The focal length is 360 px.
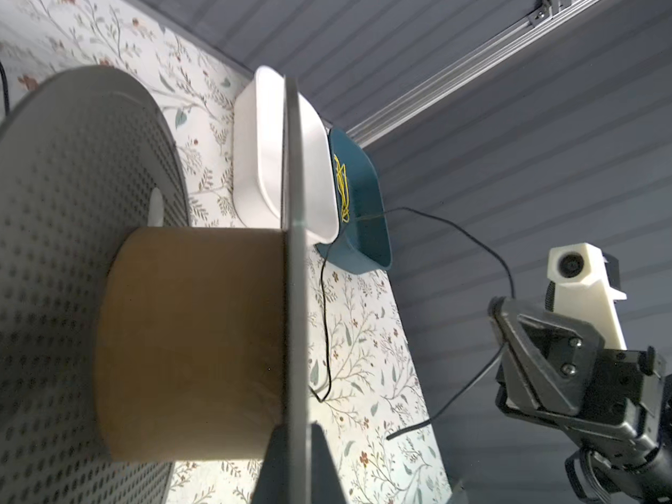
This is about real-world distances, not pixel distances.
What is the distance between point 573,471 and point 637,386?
0.104m

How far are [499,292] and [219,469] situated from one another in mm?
591

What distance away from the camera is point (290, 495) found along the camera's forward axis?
65 mm

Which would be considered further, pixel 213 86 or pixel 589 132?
pixel 589 132

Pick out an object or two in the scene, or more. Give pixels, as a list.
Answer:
- cardboard core (192, 346)

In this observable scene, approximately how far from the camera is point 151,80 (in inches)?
15.54

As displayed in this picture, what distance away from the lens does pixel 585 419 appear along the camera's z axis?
262mm

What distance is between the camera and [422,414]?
2.278 feet

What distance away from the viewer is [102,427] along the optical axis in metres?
0.108

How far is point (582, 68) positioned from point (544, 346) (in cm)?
60.6

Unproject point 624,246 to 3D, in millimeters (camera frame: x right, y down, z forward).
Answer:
(460, -9, 639)

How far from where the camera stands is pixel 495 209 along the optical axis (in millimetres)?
744

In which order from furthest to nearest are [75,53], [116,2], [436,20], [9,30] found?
1. [436,20]
2. [116,2]
3. [75,53]
4. [9,30]

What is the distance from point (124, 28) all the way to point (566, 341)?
0.519 meters

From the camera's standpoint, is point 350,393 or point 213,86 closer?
point 213,86

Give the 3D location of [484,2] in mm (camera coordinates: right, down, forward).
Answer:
(253, -405, 646)

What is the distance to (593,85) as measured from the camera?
2.219 ft

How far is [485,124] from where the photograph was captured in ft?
2.508
